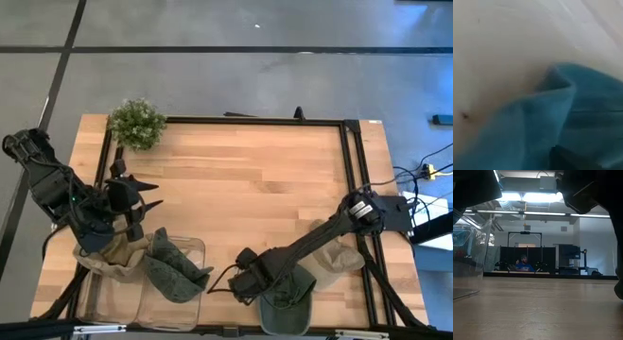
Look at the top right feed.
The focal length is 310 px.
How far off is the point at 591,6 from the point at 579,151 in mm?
57

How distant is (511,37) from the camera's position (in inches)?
5.14

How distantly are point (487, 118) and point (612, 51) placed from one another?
5.9 centimetres

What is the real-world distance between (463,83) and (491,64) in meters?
0.015

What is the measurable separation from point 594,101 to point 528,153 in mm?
32

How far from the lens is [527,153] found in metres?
0.117

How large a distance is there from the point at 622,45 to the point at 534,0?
0.040m

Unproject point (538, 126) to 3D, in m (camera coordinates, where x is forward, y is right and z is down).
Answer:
(0.117, 0.000, 0.015)

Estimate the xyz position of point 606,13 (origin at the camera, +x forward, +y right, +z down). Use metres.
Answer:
(0.135, 0.026, -0.028)

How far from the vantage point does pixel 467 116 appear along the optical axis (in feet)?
0.448

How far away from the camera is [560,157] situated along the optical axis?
9.9 cm

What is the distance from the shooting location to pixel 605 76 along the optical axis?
130 millimetres

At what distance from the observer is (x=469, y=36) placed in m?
0.127

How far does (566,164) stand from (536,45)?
5.6 centimetres

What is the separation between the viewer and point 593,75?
0.423 ft

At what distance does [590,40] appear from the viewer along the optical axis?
137 mm

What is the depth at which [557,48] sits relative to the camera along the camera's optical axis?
135 mm

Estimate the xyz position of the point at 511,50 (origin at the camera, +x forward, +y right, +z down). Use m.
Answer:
(0.132, -0.011, -0.014)
